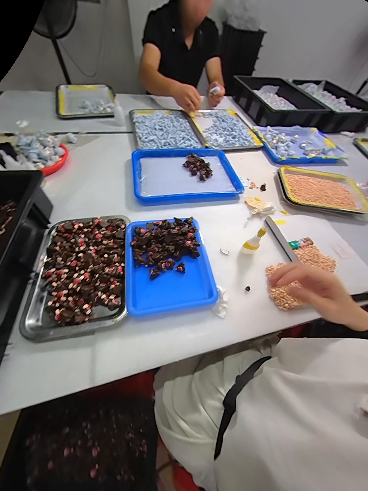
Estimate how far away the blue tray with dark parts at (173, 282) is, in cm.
37.0
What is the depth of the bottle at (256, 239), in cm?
38.4
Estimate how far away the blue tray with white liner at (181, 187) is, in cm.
55.8
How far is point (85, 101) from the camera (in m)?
0.77
